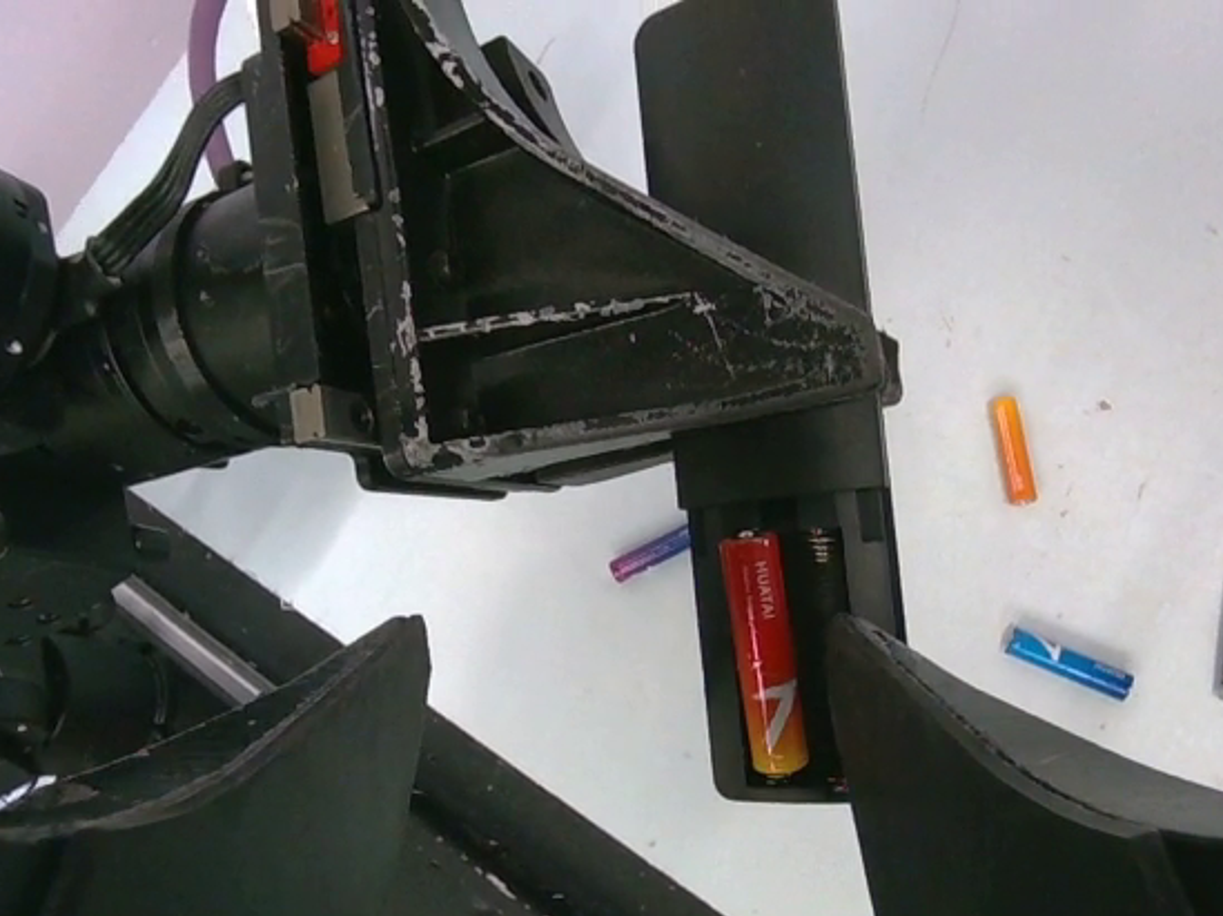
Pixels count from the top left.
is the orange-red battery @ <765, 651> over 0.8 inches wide no
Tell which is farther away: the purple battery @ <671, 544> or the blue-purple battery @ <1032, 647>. the purple battery
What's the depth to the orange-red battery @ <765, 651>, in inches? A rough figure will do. 6 inches
